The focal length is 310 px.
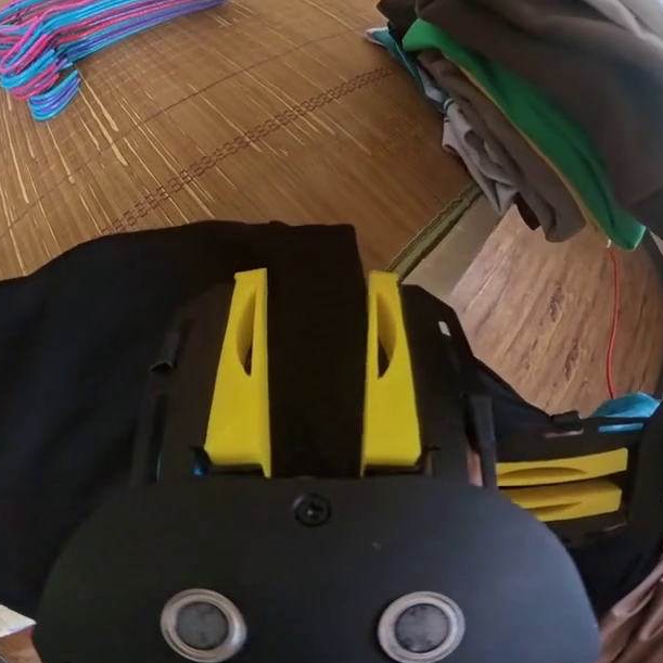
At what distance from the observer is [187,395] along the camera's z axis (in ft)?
0.25

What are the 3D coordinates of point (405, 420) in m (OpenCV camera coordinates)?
(0.018, 0.022, 0.074)

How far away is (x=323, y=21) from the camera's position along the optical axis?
12.23 inches

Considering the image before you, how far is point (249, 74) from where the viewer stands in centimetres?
27.7

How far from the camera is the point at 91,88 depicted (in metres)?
0.24

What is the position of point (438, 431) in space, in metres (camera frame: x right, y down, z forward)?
(0.026, 0.025, 0.071)

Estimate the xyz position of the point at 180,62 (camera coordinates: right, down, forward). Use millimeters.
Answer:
(-199, -334, 262)

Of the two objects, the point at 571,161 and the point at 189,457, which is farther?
the point at 571,161

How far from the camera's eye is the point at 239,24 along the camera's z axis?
0.28 metres

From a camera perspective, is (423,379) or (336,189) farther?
(336,189)

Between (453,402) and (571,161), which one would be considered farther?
(571,161)

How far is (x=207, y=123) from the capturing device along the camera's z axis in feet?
0.86

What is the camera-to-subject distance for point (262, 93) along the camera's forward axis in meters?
0.28

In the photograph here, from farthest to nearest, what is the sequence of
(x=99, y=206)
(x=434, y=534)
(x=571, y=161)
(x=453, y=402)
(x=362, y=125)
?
(x=362, y=125)
(x=99, y=206)
(x=571, y=161)
(x=453, y=402)
(x=434, y=534)

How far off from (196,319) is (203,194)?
0.22 metres

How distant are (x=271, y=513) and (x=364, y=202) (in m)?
0.28

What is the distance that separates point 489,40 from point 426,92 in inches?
7.61

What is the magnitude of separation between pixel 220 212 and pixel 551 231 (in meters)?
0.35

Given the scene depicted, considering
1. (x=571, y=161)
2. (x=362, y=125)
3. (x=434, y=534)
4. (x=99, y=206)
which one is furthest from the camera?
(x=362, y=125)

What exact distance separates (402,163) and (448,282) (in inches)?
5.65

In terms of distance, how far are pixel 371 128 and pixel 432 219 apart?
13.0cm

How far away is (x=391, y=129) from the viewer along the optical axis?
0.998 ft

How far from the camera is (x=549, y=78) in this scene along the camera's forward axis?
0.467 feet
